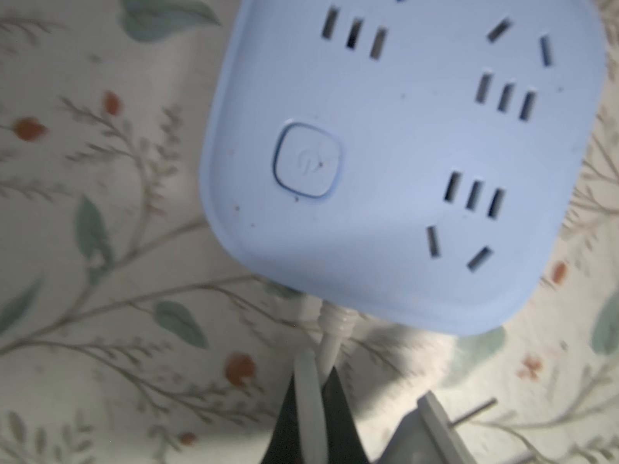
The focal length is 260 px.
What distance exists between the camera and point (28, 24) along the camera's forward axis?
87mm

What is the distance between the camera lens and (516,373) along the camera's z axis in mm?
104

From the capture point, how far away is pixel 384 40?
6.6cm

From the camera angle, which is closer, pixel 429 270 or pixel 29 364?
pixel 429 270

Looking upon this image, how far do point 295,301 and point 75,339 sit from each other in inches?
3.06

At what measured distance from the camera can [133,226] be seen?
0.092 m

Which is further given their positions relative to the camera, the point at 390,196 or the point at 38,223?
the point at 38,223

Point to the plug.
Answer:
(437, 422)

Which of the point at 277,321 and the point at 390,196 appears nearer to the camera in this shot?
the point at 390,196

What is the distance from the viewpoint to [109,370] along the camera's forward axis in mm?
94

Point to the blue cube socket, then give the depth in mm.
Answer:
(404, 161), 68 mm

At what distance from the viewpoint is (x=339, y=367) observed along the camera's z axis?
0.325 feet

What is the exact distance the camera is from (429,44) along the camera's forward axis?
0.216 ft

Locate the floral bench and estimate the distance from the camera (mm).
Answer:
(62, 281), 91 mm

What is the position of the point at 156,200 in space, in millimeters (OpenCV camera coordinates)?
(-53, -10, 92)

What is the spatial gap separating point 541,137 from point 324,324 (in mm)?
79

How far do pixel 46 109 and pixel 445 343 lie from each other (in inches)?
6.38

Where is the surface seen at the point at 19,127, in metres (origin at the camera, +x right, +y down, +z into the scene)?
(-0.096, -0.032, 0.088)

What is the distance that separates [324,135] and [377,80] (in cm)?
1.9

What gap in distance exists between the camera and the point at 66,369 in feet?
0.305

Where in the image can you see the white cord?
(306, 370)
